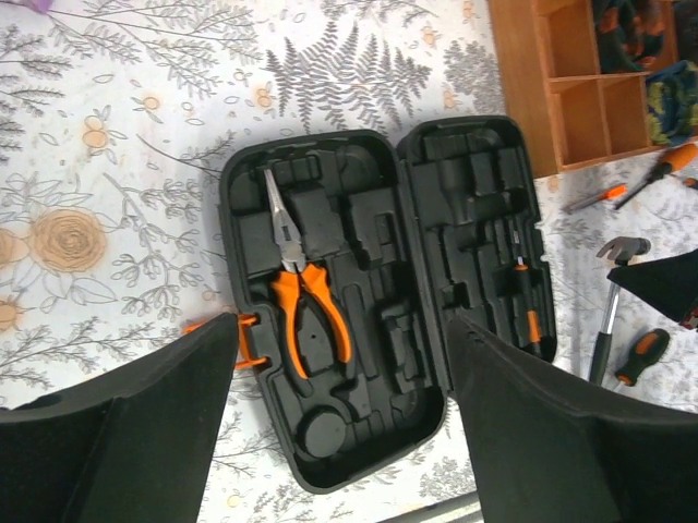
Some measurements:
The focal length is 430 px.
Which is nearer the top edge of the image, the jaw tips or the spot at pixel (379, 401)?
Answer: the jaw tips
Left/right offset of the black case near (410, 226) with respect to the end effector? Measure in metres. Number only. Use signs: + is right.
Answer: 0.051
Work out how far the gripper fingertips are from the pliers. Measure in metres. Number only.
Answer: 0.157
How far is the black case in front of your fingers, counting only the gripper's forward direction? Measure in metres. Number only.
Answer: 0.159
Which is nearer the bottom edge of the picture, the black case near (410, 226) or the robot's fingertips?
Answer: the robot's fingertips
